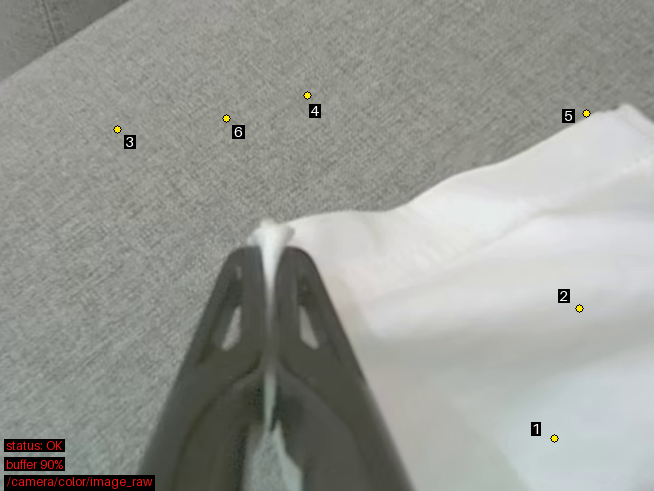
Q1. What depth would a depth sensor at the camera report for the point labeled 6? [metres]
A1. approx. 0.173 m

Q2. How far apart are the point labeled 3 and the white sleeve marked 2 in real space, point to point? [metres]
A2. approx. 0.128 m

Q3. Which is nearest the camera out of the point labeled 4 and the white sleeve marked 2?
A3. the white sleeve marked 2

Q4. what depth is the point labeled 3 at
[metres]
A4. approx. 0.173 m

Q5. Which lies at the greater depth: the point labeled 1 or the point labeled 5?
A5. the point labeled 5

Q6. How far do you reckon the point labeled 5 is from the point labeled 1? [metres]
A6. approx. 0.086 m

